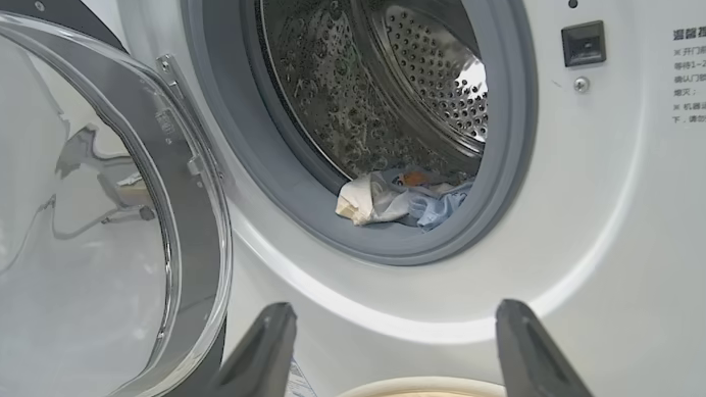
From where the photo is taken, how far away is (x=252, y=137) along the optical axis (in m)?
0.54

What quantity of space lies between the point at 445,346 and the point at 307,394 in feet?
1.13

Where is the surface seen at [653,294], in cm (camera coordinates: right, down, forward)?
(19.2, 6.1, 30.3)

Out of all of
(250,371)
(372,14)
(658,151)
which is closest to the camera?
(250,371)

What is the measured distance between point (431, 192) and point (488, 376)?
0.600 feet

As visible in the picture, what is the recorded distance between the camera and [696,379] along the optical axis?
31.2 cm

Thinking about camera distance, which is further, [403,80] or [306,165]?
[403,80]

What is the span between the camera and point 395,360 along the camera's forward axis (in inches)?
21.02

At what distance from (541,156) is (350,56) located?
0.48m

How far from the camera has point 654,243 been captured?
28.7cm

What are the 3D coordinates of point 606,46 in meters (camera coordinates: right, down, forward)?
(0.139, -0.084, 0.273)

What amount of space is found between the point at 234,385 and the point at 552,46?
0.28 m

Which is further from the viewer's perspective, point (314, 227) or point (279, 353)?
point (314, 227)

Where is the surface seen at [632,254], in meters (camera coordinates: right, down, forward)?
(0.174, 0.035, 0.300)

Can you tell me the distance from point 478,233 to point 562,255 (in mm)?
67

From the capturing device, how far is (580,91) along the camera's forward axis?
0.962 ft

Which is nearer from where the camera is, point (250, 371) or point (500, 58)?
point (250, 371)

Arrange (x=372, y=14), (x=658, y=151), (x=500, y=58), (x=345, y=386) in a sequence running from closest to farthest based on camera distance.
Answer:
(x=658, y=151)
(x=500, y=58)
(x=345, y=386)
(x=372, y=14)

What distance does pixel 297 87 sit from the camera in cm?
60.0

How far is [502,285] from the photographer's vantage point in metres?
0.41

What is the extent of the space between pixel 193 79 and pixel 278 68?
0.09m

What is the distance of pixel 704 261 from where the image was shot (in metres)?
0.27

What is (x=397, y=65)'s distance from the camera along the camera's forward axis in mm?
784
